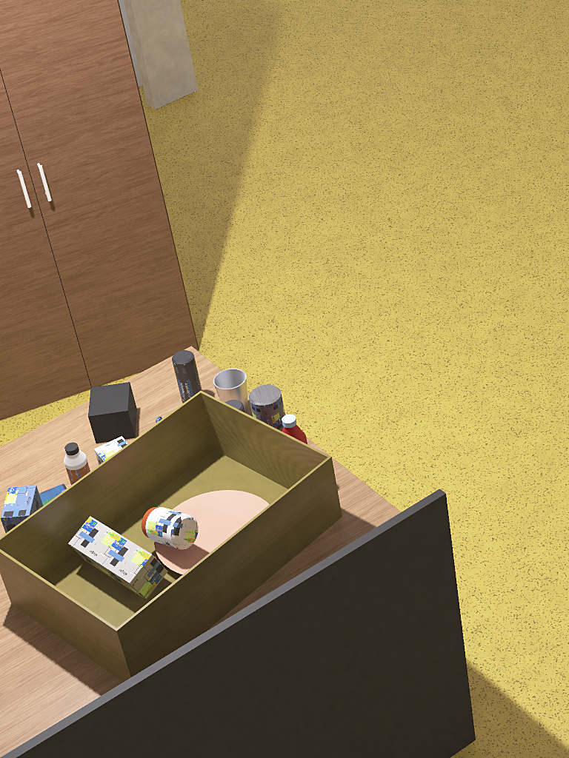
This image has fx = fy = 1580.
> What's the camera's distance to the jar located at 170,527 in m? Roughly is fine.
3.3 m
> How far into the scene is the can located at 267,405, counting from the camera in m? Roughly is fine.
3.5 m
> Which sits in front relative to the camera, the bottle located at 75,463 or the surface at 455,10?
the bottle located at 75,463
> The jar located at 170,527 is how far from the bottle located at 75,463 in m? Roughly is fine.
0.4 m
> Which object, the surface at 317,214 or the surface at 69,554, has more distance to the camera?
the surface at 317,214
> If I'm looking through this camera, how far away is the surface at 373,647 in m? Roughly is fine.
3.2 m
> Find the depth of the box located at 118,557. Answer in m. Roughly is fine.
3.2 m
